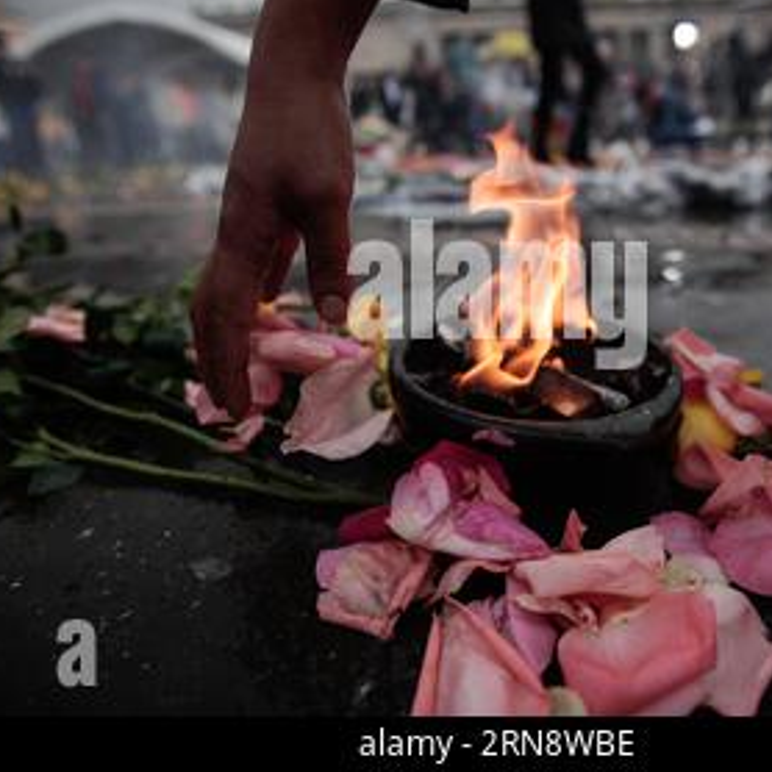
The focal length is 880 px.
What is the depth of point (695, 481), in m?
0.444
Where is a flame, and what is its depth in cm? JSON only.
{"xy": [526, 273], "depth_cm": 45.8}
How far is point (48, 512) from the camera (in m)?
0.458
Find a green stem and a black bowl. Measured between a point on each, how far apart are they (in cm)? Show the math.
Green stem: at (193, 473), depth ~ 45.2 cm
Black bowl: at (556, 448), depth ~ 38.5 cm
Offset across the image ~ 18.3 cm
Depth offset = 45.2 - 38.5 = 6.7 cm
Straight-line distance = sqrt(offset across the image**2 + depth offset**2) = sqrt(18.3**2 + 6.7**2) = 19.5 cm
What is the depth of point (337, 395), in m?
0.457
